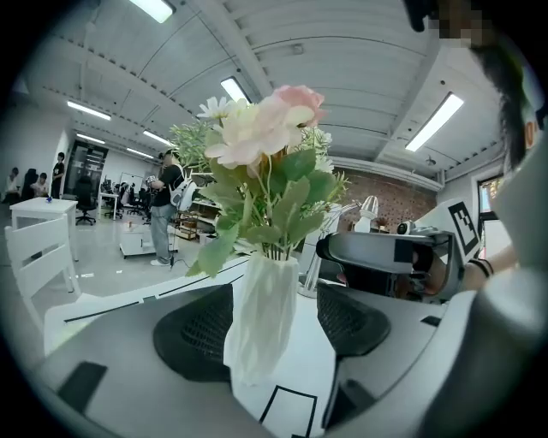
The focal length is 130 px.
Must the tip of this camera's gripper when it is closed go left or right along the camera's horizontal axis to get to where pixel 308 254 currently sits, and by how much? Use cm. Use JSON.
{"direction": "right", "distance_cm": 57.7}

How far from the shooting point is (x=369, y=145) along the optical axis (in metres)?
2.021

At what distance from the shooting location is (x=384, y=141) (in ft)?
5.572

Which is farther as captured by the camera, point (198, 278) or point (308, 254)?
point (308, 254)

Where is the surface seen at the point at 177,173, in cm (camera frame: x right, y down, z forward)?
(-114.4, -55.6, 124.9)

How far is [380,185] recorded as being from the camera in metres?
2.380

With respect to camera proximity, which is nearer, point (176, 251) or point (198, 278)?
point (198, 278)

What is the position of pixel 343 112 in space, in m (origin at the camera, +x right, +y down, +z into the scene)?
(1.040, -1.664, 1.504)

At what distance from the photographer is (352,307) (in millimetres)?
65

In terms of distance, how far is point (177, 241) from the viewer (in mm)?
1958

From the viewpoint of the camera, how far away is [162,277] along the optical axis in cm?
118.8

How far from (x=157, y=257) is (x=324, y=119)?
129.53 inches

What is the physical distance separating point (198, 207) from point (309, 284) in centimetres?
415.0

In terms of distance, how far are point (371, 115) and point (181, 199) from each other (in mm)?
2908

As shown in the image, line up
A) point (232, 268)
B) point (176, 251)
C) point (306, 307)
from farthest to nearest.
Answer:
point (176, 251) → point (232, 268) → point (306, 307)

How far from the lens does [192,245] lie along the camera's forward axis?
2510mm

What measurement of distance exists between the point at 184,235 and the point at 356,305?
359.2 cm

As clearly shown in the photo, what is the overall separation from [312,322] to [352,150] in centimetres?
319.1

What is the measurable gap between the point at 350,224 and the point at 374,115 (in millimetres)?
2077

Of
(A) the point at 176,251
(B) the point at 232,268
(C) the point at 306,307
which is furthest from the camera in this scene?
(A) the point at 176,251

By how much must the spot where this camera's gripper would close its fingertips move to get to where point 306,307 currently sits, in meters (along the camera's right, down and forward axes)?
(0.086, 0.216, 0.242)

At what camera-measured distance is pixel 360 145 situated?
209.6 cm

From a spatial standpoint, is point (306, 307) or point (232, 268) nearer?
point (306, 307)

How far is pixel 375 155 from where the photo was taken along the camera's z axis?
2186mm

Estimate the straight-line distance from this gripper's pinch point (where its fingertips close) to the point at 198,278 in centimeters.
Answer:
41.6

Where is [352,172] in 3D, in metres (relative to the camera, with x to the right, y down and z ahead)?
(1.733, -1.100, 2.589)
